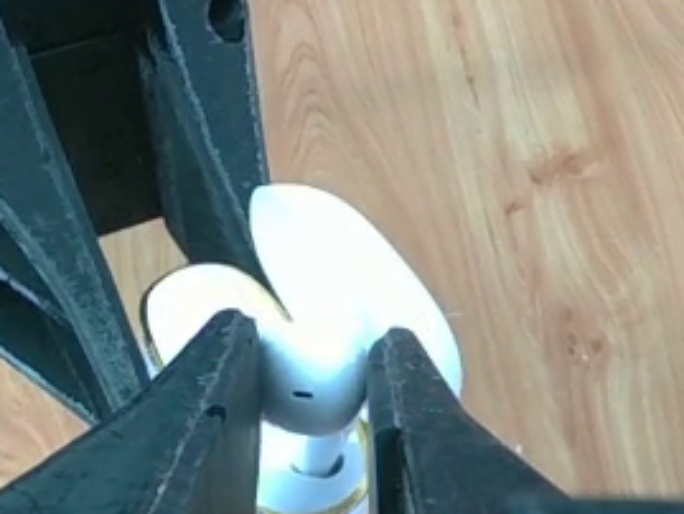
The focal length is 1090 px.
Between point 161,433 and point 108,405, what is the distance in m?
0.085

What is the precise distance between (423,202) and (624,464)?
6.07 inches

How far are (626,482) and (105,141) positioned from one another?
0.311m

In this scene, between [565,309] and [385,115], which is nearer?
[565,309]

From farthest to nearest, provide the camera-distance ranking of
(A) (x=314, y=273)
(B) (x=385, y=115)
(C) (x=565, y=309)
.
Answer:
1. (B) (x=385, y=115)
2. (C) (x=565, y=309)
3. (A) (x=314, y=273)

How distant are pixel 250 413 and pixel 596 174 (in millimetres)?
421

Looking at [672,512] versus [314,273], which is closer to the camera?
[672,512]

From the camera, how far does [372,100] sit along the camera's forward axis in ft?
1.832

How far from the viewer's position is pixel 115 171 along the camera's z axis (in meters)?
0.235

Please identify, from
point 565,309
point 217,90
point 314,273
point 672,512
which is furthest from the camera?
point 565,309

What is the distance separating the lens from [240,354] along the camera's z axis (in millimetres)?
133

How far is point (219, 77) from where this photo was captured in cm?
19.6

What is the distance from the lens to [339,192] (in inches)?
21.18

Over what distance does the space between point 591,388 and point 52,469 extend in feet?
1.344

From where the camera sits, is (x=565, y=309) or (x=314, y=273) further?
(x=565, y=309)

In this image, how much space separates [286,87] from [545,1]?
0.145 meters

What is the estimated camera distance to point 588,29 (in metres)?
0.561

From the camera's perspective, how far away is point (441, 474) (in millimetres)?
91

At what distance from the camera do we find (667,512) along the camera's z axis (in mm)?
35

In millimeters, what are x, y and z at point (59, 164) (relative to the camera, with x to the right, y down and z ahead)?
(-48, -16, 184)

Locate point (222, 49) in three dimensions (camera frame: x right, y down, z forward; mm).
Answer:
(-22, -38, 196)

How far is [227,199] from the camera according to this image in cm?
19.4

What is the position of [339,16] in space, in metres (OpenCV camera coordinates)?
(-0.001, -0.130, 0.585)
